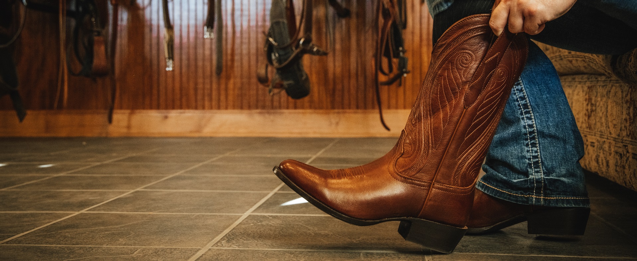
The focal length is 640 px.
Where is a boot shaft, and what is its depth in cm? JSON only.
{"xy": [460, 104], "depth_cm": 95.3}
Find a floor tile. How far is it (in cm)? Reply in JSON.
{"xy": [130, 230], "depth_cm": 115.5}
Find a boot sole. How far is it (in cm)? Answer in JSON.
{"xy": [406, 225], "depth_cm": 99.6}
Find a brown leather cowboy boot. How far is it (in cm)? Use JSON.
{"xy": [429, 144], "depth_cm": 96.9}
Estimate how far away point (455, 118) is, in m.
0.955
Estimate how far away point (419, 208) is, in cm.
96.8
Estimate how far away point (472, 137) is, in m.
0.968
